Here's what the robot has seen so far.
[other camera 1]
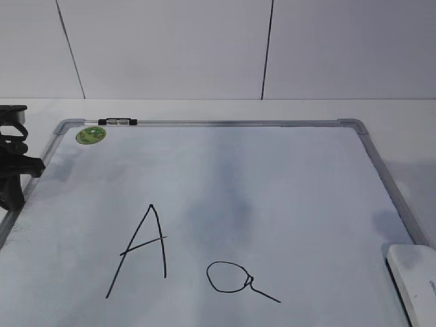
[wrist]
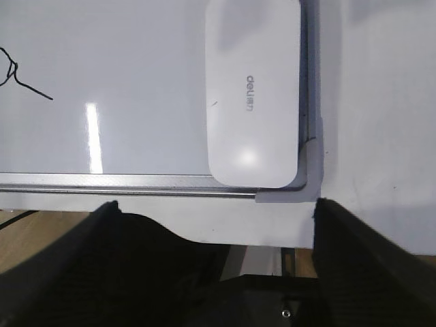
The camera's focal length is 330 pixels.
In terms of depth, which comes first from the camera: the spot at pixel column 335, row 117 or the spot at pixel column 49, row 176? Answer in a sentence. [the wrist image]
The spot at pixel column 335, row 117 and the spot at pixel column 49, row 176 differ in depth, and the closer of them is the spot at pixel column 335, row 117.
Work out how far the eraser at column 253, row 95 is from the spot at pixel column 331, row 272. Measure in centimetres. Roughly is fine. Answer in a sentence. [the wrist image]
The eraser at column 253, row 95 and the spot at pixel column 331, row 272 sit about 13 centimeters from each other.
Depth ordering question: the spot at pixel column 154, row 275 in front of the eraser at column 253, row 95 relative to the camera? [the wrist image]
Nope
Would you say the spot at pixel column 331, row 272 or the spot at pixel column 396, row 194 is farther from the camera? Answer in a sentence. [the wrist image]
As for the spot at pixel column 331, row 272 and the spot at pixel column 396, row 194, the farther away is the spot at pixel column 396, row 194.
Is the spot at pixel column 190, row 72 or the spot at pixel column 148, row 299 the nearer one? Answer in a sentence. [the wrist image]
Between the spot at pixel column 190, row 72 and the spot at pixel column 148, row 299, the one more in the foreground is the spot at pixel column 190, row 72.
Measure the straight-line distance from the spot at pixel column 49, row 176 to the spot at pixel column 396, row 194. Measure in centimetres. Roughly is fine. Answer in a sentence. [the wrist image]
The actual distance between the spot at pixel column 49, row 176 and the spot at pixel column 396, row 194 is close to 28 centimeters.
